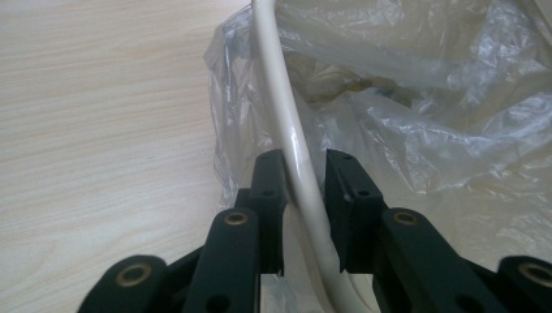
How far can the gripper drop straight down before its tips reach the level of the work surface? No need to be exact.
approx. 14 centimetres

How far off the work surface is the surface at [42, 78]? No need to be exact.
approx. 0 centimetres

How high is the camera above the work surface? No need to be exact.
approx. 25 centimetres

